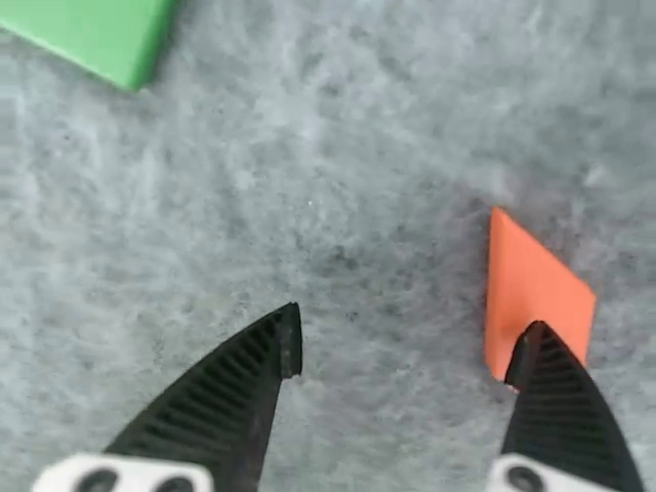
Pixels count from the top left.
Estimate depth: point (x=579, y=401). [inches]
3.6
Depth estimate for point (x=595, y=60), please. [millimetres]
109
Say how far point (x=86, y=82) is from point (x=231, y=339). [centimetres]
6.8
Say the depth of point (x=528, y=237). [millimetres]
122
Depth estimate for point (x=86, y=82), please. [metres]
0.108
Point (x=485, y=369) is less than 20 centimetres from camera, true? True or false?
True
